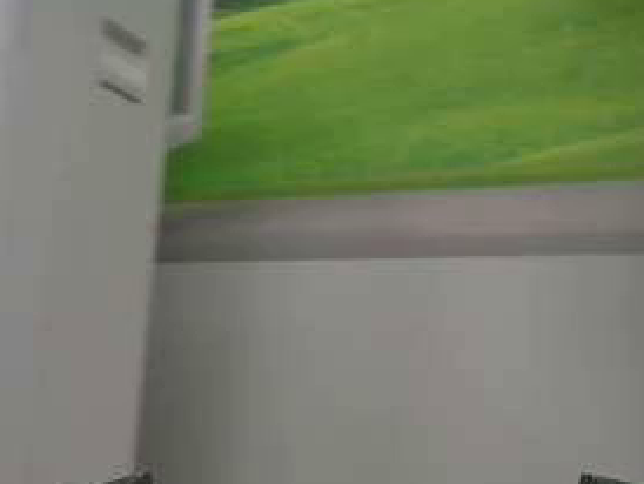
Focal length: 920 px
Q: Is the surface at (184, 139) in excess of 90 centimetres from the lens? Reply YES or NO.
A: YES.
Q: How far from the surface at (428, 121) is the surface at (156, 182) in centimetres? Roughly is fine.
A: Roughly 36 centimetres.
Q: I need the actual distance from the surface at (374, 428) to the surface at (184, 139), not the on-screen one. Answer in centimetres. Roughly is fine.
A: Roughly 51 centimetres.
